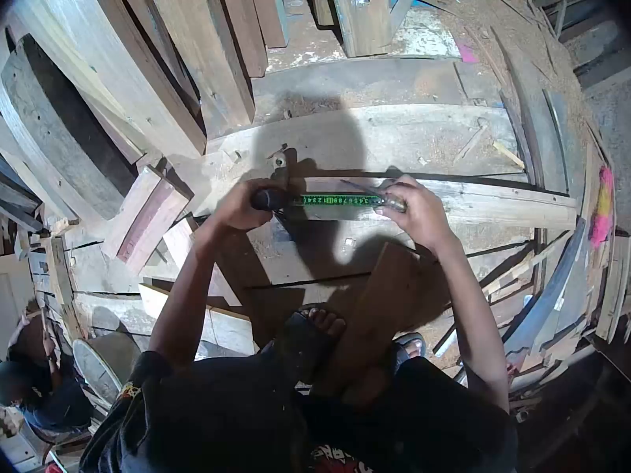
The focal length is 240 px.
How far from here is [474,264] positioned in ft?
1.659

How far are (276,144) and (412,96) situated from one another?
13.26 inches

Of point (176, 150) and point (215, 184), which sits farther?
point (215, 184)

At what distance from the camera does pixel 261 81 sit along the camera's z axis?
486mm

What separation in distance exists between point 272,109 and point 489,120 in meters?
0.536

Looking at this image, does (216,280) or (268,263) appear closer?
(216,280)

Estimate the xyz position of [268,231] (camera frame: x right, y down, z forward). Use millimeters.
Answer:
(-104, -12, 534)

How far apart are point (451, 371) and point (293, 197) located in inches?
24.89

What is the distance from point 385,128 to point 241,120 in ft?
1.050

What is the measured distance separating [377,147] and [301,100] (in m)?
0.202

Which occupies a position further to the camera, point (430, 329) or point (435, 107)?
point (430, 329)

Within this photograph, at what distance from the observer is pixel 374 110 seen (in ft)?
1.561

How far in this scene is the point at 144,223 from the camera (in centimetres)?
49.2

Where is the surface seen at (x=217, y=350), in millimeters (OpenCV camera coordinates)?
(-280, 332, 604)

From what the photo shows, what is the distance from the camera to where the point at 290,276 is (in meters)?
0.550

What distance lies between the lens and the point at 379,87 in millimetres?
467

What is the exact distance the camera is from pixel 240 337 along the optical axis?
0.486m

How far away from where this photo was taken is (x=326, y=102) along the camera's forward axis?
0.484m

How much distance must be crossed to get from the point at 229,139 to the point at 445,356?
807mm

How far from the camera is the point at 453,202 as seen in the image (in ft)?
1.404

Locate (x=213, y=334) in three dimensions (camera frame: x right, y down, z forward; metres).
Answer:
(-0.242, 0.237, 0.510)
